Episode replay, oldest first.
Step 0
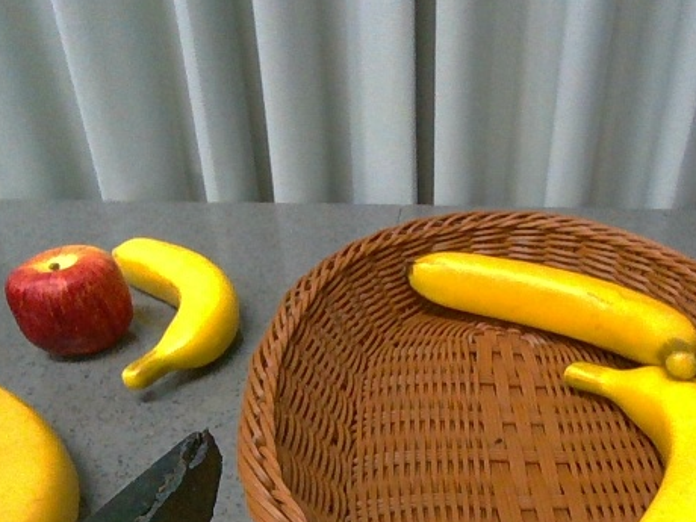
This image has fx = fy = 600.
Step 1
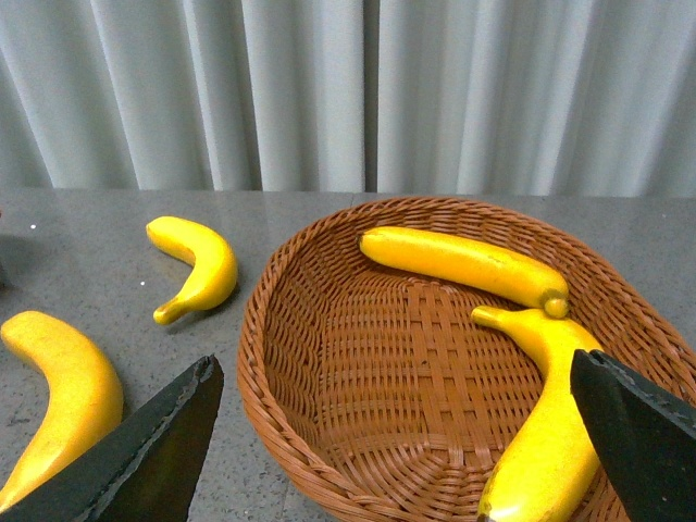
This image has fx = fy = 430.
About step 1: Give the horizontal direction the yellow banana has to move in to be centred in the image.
left
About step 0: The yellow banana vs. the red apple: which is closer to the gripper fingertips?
yellow banana
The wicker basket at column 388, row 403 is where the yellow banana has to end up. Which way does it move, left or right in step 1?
left
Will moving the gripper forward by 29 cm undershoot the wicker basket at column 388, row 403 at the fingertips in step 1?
no
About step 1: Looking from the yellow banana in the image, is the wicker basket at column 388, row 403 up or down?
down
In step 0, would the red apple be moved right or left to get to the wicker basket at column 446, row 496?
right
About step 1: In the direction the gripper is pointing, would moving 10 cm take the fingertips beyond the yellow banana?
no
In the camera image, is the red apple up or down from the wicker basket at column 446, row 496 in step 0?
up
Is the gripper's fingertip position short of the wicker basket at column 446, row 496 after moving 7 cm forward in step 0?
yes
